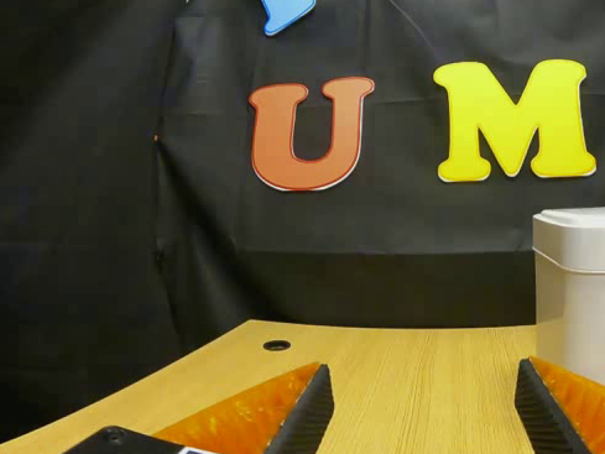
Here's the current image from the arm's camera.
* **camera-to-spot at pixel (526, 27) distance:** 27 inches
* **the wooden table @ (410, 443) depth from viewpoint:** 14 inches
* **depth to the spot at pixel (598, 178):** 24 inches
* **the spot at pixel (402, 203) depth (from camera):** 31 inches
